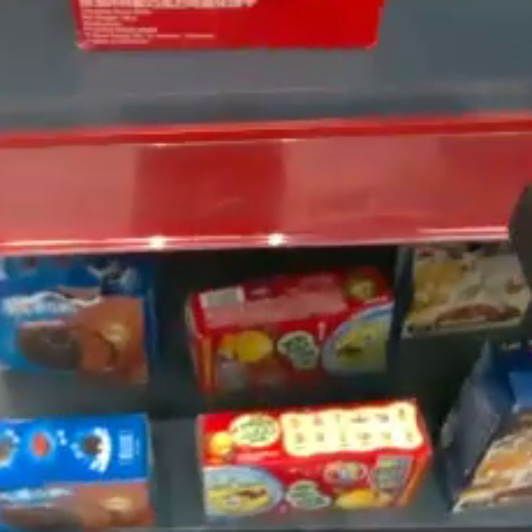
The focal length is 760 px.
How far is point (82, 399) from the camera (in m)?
0.611
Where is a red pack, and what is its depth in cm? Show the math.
Location: (329, 456)
Edges: (203, 466), (429, 451)
Span in pixels = √((429 - 203)² + (466 - 451)²) = 226 px
Actual span ≈ 14.2 cm
Depth = focal length · actual span / span in pixels = 760 · 14.2 / 226 = 47.8 cm
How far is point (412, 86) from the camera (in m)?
0.229
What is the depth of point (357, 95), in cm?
22.8
